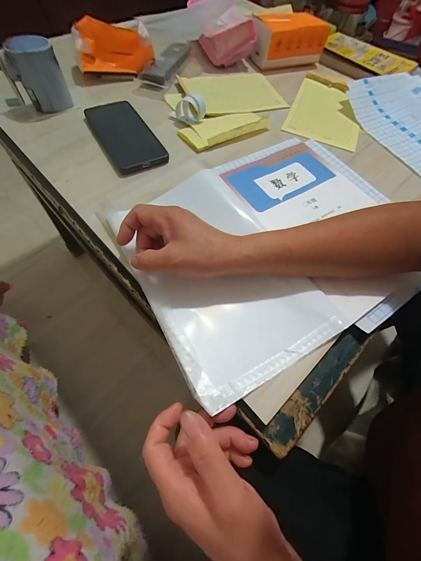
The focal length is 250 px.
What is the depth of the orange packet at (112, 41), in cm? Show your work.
Edge pixels: (74, 45), (152, 45)
Physical size ≈ 13.9 cm
Apparent size = 152 - 74 = 78 px
Depth = focal length * physical size / apparent size = 250 * 13.9 / 78 = 44.6 cm
